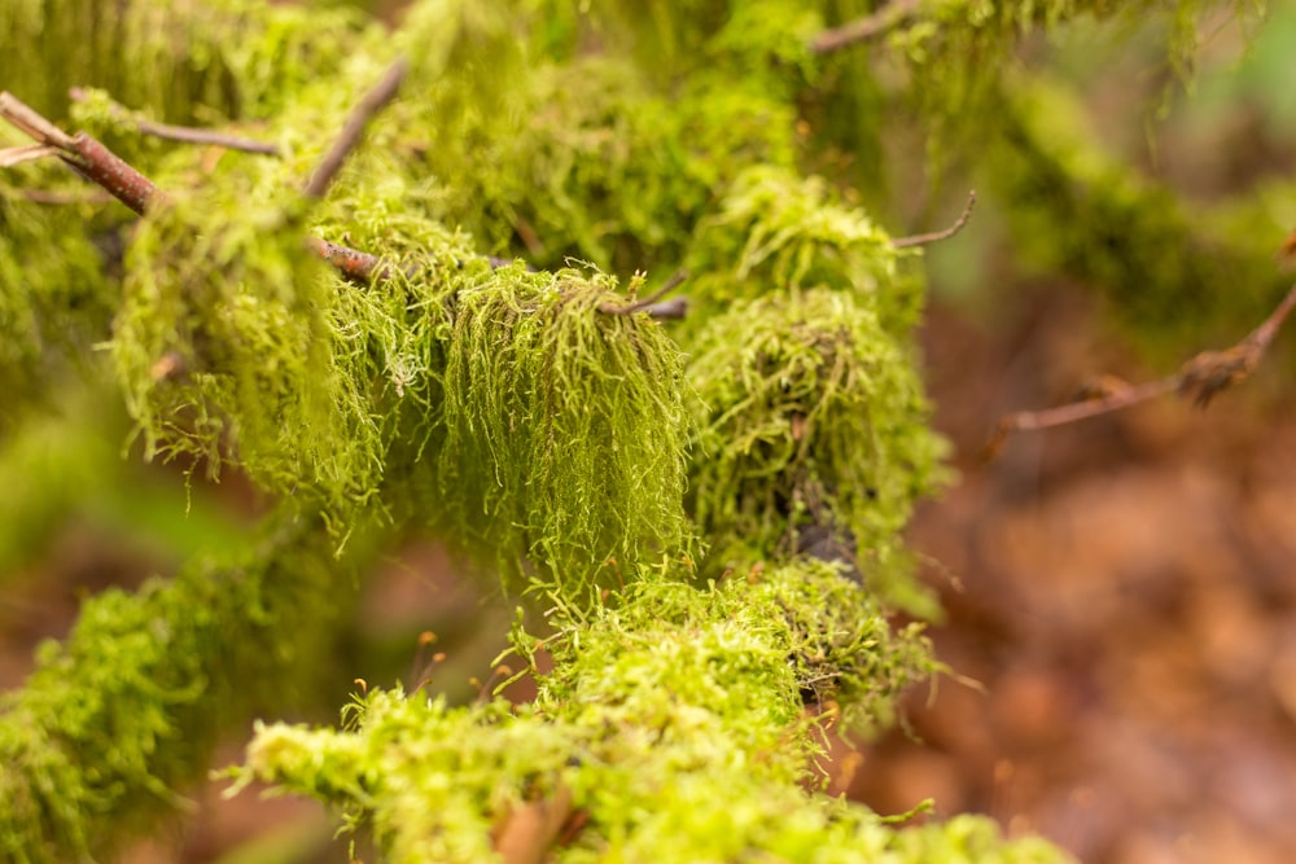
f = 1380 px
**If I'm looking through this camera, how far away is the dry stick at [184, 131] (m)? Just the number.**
0.285

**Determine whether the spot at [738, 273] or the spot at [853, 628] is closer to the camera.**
spot at [853, 628]

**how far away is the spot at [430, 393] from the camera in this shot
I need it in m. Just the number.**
0.239

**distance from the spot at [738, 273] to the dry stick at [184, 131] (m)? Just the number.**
0.118

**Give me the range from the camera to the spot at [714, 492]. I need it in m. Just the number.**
0.267

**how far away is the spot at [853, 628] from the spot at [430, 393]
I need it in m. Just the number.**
0.086

